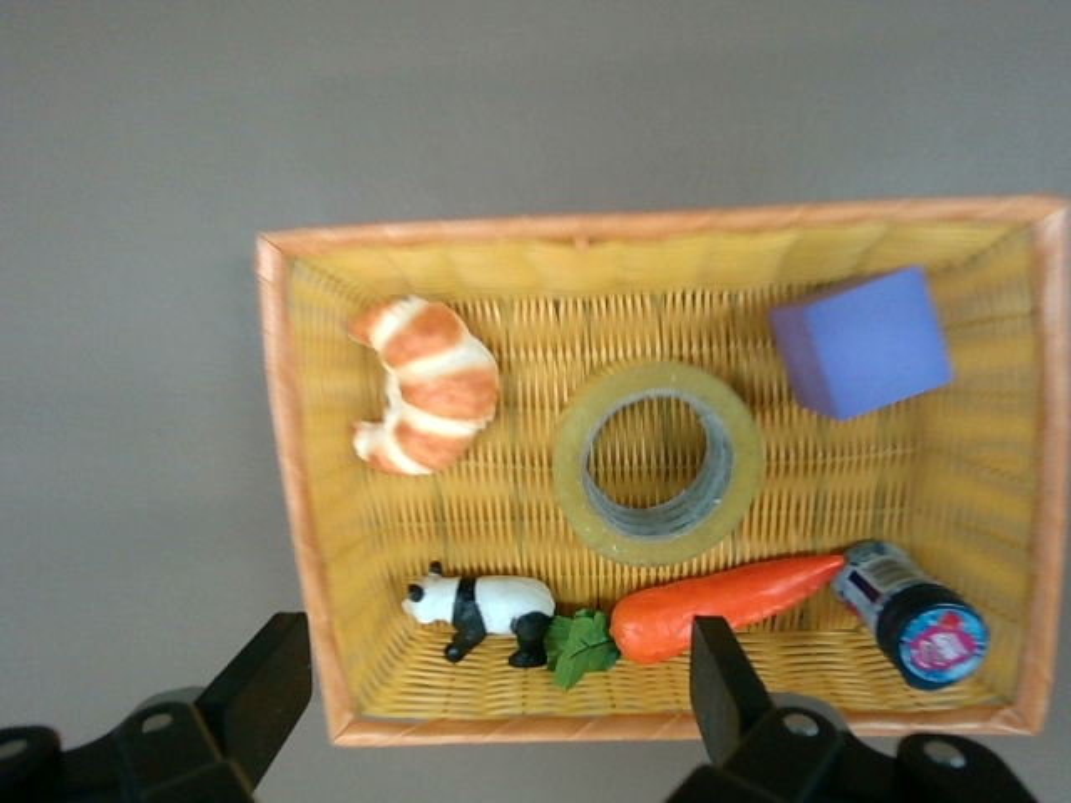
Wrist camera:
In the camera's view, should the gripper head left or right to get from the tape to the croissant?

left

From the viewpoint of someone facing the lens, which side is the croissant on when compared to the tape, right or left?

right

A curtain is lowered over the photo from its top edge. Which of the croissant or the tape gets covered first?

the croissant

